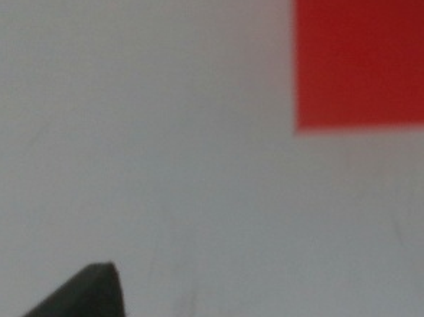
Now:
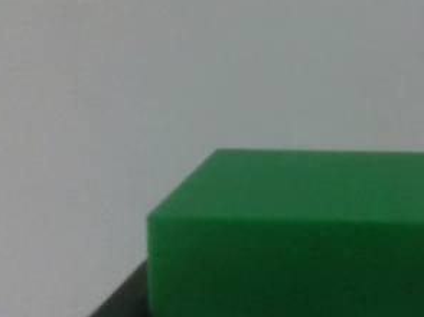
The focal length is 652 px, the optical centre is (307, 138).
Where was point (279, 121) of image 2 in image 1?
out of view
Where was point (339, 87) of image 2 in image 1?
out of view
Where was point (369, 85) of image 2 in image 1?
out of view
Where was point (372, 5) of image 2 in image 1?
out of view
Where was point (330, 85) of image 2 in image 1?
out of view
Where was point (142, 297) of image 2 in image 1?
on the gripper
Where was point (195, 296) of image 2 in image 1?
moved
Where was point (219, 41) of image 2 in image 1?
out of view
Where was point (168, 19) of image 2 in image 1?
out of view
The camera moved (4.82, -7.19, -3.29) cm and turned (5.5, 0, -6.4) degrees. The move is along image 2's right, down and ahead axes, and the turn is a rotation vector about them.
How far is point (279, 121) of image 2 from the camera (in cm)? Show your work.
Match in image 1: out of view, so can't triangulate
Depth ≈ 24.6 cm
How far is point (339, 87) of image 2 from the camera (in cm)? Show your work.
Match in image 1: out of view, so can't triangulate
Depth ≈ 24.4 cm
